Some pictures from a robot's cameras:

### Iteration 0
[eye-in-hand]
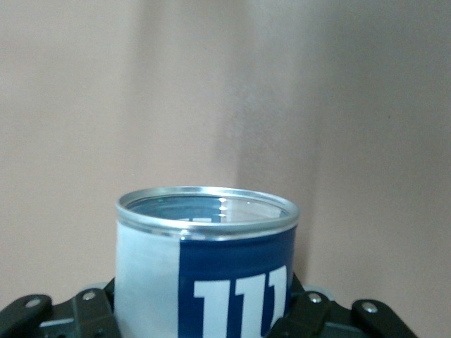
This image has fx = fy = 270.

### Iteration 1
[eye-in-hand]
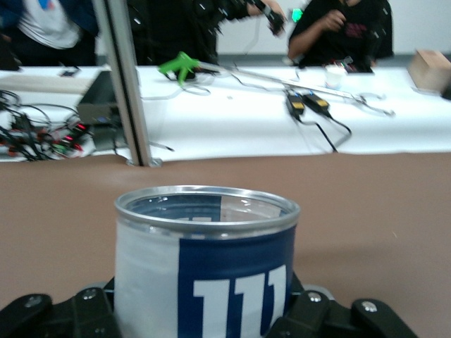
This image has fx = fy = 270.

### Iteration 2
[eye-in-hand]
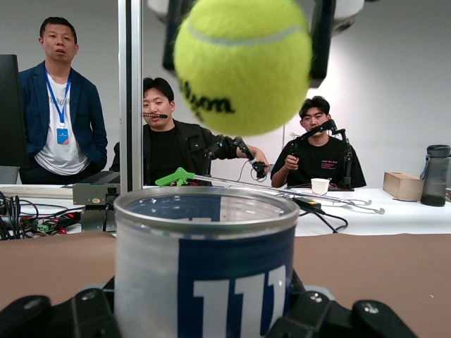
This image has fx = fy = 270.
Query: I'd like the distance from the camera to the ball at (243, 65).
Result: 0.152 m.
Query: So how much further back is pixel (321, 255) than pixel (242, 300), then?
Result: About 0.466 m further away.
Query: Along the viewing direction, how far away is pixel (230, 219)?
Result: Depth: 0.169 m.
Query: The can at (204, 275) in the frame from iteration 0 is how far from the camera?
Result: 0.098 m or so.
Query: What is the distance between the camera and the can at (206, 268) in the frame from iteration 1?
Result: Maybe 0.097 m.
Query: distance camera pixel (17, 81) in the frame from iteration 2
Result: Depth: 0.770 m.
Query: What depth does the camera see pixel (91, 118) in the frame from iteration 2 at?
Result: It's roughly 1.643 m from the lens.
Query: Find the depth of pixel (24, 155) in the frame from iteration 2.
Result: Around 0.835 m.
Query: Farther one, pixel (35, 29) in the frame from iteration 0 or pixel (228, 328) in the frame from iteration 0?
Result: Pixel (35, 29) in the frame from iteration 0 sits farther back.
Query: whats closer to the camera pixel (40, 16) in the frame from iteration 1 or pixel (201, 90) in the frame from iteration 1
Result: Pixel (201, 90) in the frame from iteration 1 is closer.
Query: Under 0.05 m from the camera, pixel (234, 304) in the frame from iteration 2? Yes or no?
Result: no
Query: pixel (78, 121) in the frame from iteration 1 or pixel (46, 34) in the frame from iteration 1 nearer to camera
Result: Pixel (78, 121) in the frame from iteration 1 sits closer.
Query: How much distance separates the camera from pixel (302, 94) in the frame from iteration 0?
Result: The camera is 0.275 m from pixel (302, 94) in the frame from iteration 0.
